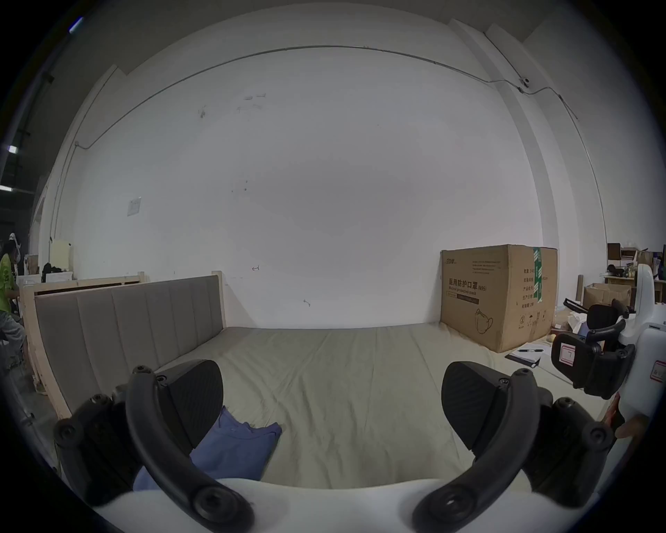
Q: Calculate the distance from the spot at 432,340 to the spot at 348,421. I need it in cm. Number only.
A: 70.5
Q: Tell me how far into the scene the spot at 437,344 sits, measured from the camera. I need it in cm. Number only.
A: 87.2
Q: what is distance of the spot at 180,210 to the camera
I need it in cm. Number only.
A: 121.3
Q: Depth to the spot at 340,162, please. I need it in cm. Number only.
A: 123.0
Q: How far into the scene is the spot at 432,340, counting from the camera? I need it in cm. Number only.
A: 92.3
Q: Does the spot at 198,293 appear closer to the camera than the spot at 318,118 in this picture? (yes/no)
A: yes
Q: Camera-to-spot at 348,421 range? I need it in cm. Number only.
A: 41.8
